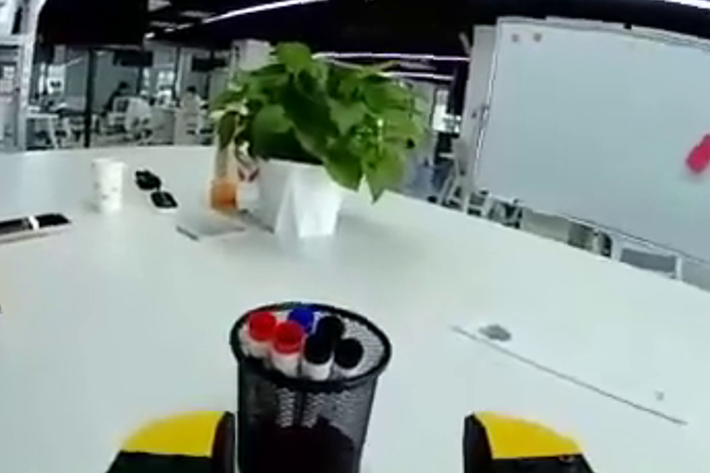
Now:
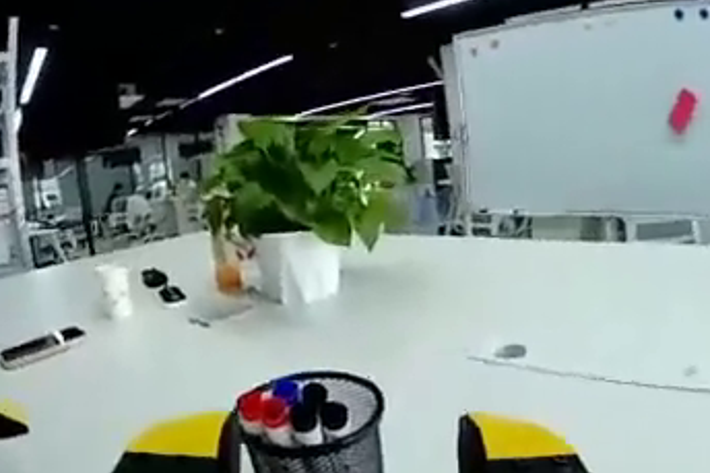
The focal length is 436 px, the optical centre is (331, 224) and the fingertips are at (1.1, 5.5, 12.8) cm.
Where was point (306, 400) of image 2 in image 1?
[320, 333]
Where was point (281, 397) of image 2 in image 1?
[298, 324]
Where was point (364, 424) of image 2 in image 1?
[368, 370]
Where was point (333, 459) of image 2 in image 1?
[329, 399]
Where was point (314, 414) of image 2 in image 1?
[329, 347]
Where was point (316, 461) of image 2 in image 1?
[313, 398]
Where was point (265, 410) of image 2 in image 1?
[279, 333]
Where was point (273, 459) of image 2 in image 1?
[269, 386]
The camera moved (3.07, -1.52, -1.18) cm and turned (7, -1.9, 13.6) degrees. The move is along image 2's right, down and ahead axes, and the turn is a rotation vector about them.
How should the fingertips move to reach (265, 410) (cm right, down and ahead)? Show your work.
Match in image 1: (279, 333)
Lens distortion: too large to triangulate
Estimated depth ≈ 19.7 cm
Right of the camera ≈ -3.2 cm
Down from the camera ≈ 9.0 cm
Offset = (right, down, depth) − fingertips = (-3.2, 9.0, 19.7) − (1.1, 5.5, 12.8) = (-4.3, 3.5, 6.9) cm
Would closing now pinch that exact spot? no
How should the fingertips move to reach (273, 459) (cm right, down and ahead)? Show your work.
Match in image 1: (269, 386)
Lens distortion: too large to triangulate
Estimated depth ≈ 20.4 cm
Right of the camera ≈ -3.1 cm
Down from the camera ≈ 12.4 cm
Offset = (right, down, depth) − fingertips = (-3.1, 12.4, 20.4) − (1.1, 5.5, 12.8) = (-4.2, 6.9, 7.6) cm
Would closing now pinch that exact spot? no
